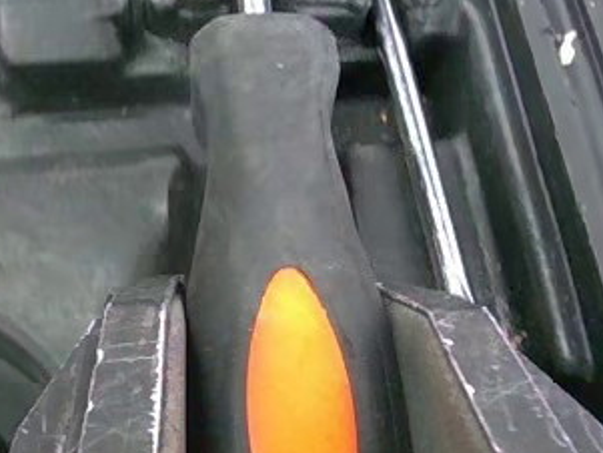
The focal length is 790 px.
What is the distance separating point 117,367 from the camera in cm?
7.3

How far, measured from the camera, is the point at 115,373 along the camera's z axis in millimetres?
71

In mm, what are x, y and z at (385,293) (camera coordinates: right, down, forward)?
(10, 8, 96)

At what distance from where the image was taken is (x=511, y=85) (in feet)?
0.455

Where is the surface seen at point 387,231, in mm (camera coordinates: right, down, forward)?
(14, 1, 129)

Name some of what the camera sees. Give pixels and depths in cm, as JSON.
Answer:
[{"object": "black-and-orange screwdriver", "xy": [273, 207], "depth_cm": 9.1}]

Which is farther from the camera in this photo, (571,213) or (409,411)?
(571,213)

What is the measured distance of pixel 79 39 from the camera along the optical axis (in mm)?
134

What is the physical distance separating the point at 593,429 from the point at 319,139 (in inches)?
1.82

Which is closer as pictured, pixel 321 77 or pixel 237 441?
pixel 237 441

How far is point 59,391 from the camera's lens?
0.071 m

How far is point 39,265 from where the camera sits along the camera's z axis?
0.114 metres

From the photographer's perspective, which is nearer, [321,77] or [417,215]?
[321,77]

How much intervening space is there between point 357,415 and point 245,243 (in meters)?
0.023

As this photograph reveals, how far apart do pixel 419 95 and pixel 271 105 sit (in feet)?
0.163

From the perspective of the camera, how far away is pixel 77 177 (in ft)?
0.394

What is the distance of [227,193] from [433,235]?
4.8 cm

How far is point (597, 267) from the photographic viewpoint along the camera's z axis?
0.120 meters
